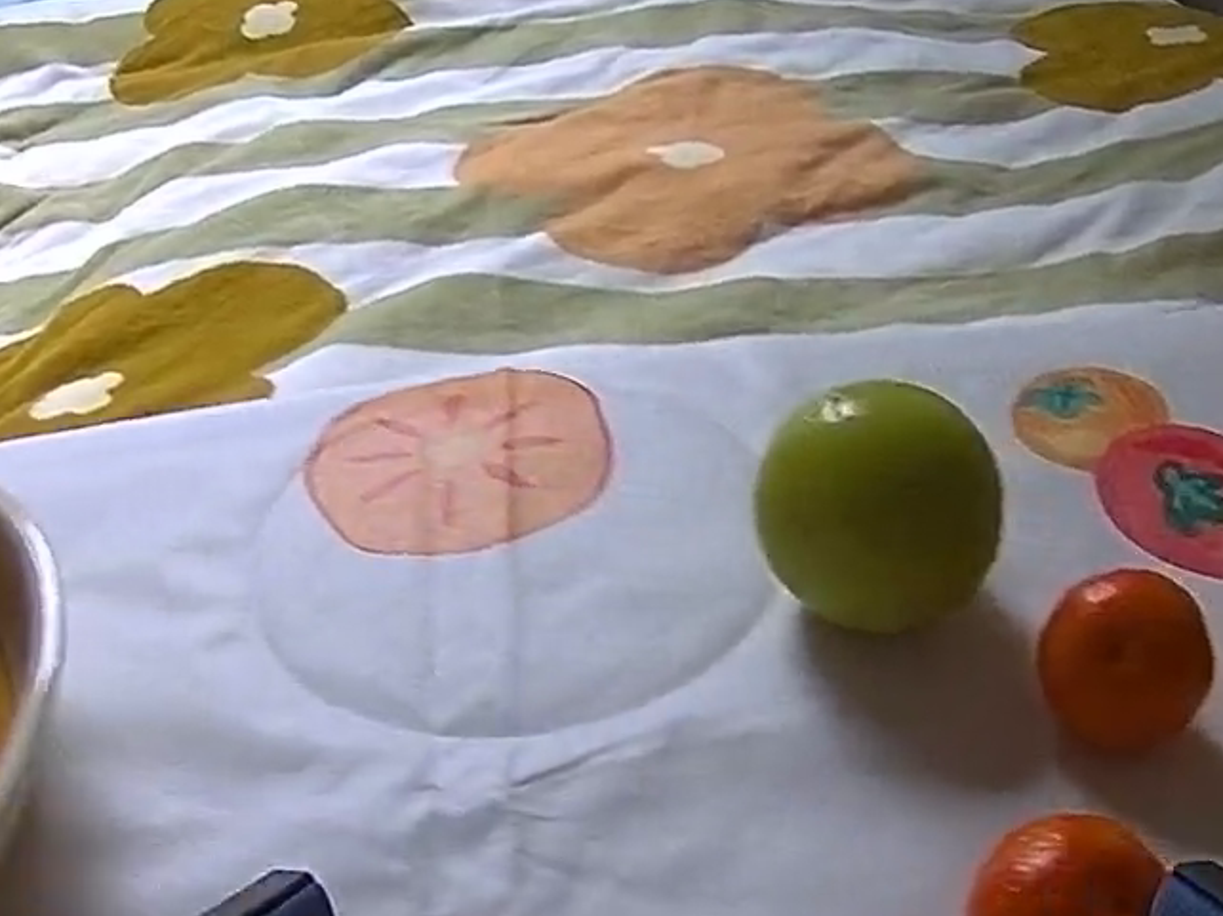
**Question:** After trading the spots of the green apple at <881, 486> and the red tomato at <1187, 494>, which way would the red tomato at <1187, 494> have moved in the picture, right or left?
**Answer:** left

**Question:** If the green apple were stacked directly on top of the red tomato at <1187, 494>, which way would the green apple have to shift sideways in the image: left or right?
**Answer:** right

